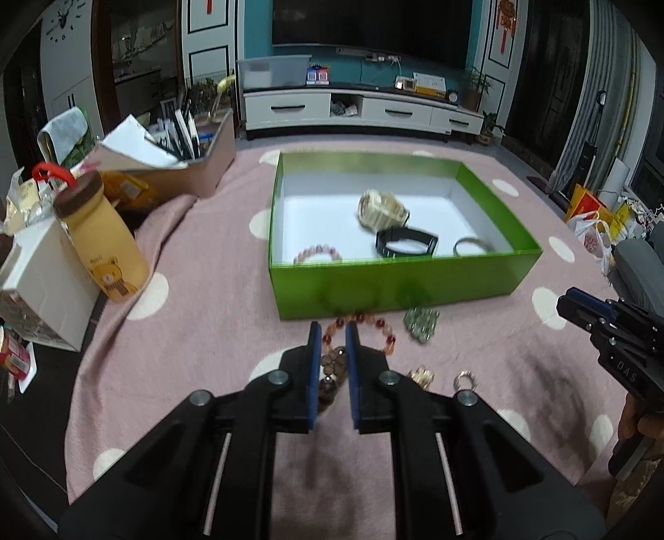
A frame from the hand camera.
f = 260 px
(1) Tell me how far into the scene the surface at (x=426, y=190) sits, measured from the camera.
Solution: 378 mm
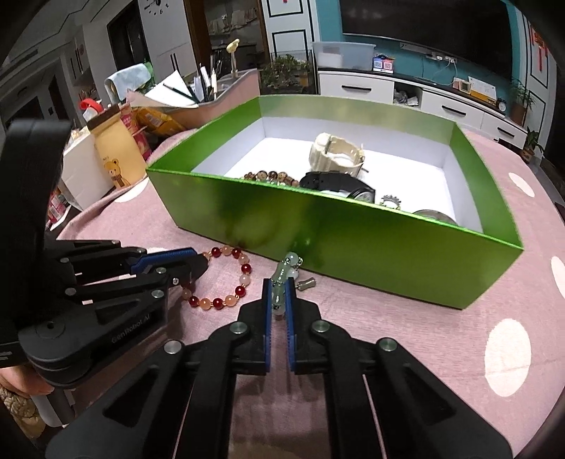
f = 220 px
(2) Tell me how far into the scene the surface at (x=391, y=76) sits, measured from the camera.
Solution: 1185 mm
